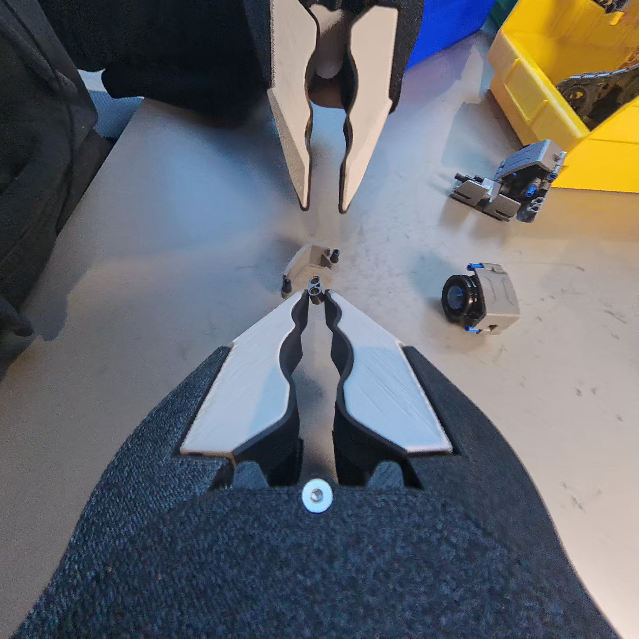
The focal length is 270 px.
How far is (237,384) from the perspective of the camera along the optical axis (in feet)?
0.262

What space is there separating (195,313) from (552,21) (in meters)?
0.489

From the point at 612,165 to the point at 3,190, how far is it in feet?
1.501

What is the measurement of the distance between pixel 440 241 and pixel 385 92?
0.378 feet

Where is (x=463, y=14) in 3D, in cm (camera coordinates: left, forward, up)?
(-18.8, 35.5, 39.9)

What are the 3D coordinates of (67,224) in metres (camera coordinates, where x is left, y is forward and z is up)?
(0.178, 0.192, 0.067)

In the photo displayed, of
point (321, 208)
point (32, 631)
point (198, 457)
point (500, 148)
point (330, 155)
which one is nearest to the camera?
point (32, 631)

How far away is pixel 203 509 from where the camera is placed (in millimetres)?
49

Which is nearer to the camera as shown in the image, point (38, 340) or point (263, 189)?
point (38, 340)

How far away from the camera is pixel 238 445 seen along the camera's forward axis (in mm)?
64

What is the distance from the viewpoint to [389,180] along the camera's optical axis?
0.829 ft

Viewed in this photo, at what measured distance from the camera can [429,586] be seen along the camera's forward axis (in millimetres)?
41

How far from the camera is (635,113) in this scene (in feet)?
0.670

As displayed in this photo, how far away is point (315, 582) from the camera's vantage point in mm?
41

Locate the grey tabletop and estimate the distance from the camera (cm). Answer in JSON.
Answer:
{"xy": [172, 213], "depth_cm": 20.7}

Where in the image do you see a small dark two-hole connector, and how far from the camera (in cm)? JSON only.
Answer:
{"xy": [314, 285], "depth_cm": 14.6}

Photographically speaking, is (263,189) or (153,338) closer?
(153,338)

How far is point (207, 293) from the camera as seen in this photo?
18.2cm

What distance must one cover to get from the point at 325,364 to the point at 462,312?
0.313ft
